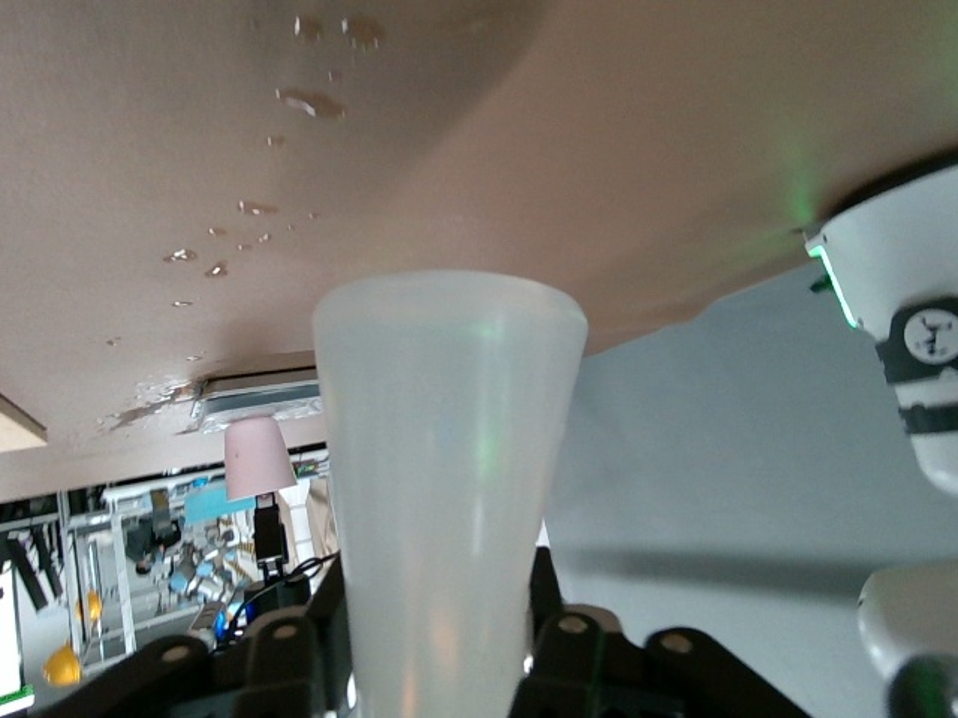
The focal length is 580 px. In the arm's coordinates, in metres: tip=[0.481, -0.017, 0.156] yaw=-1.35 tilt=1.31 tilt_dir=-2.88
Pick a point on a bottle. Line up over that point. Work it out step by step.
Bottle: at (442, 492)
Where the gripper would land: (355, 64)
Offset right in the image ≈ 0.007 m
Offset up in the image ≈ 0.039 m (as if seen from straight overhead; perspective puts the point's pixel below the landing spot)
Image right, in the arm's axes = (cos(yaw), sin(yaw)) = (cos(-1.35), sin(-1.35)) = (0.219, -0.976)
Image up, in the arm's axes = (-sin(yaw), cos(yaw)) = (0.976, 0.219)
Move = offset right × image right + offset up × image up = 0.007 × (0.219, -0.976) + 0.039 × (0.976, 0.219) = (0.040, 0.002) m
Target = tip + move = (0.481, -0.017) + (0.040, 0.002) = (0.521, -0.015) m
Length of the move = √(0.040² + 0.002²) = 0.040 m
Lined up already (within 0.02 m)? 0.040 ≥ 0.02, so no
